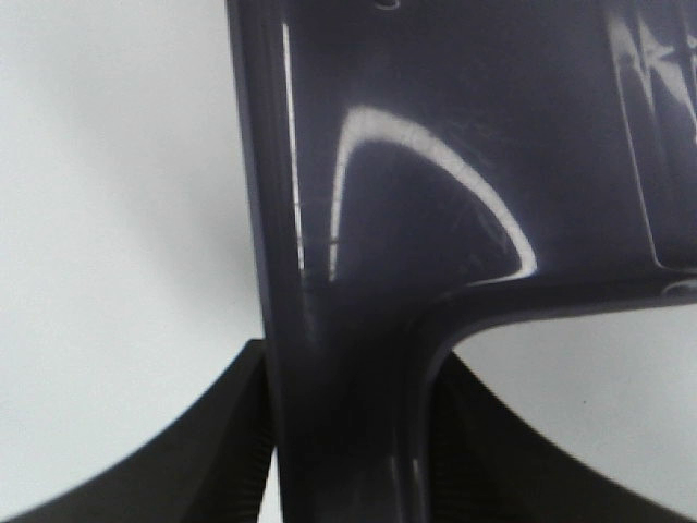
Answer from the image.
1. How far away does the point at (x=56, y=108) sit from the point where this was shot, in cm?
About 18.2 centimeters
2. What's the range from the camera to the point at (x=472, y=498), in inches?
About 3.1 inches
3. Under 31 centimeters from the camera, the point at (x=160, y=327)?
Yes
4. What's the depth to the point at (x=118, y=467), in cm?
About 7.1 centimeters
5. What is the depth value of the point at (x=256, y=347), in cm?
About 11.1 centimeters
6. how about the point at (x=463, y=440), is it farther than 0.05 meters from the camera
Yes
